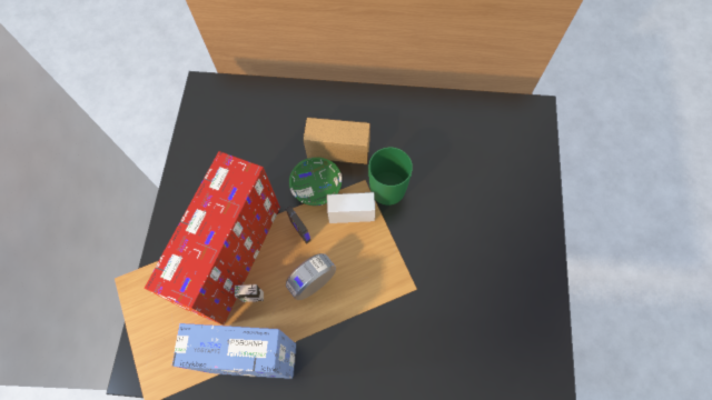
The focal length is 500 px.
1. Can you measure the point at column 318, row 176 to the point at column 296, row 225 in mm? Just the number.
137
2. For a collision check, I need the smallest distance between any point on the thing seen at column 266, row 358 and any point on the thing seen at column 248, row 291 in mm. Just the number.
64
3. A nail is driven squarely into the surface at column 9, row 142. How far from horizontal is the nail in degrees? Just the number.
0
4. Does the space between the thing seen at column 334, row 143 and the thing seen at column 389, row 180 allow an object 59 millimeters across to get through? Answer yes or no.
No.
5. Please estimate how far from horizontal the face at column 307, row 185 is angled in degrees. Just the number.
2
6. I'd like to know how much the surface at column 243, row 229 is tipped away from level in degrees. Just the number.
90
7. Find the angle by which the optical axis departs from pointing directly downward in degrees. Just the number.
22
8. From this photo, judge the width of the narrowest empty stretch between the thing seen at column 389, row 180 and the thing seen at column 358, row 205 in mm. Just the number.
6
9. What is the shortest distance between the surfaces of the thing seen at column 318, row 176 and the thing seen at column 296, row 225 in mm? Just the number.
28
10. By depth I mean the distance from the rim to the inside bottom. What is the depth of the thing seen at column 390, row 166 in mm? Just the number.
90
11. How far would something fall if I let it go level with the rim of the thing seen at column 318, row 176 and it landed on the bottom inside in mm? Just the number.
20
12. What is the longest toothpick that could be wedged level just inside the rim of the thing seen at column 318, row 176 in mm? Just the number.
88
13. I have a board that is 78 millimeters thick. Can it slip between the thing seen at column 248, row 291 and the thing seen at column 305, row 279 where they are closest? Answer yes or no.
No.
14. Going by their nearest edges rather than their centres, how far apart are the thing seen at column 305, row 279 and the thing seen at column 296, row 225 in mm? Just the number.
45
